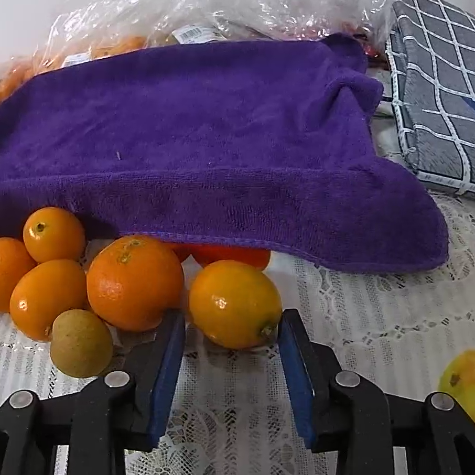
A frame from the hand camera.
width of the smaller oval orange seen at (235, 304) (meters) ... 0.035
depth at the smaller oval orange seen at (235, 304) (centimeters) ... 10.8
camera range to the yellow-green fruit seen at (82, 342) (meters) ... 0.107
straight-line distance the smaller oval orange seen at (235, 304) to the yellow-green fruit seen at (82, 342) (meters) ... 0.059
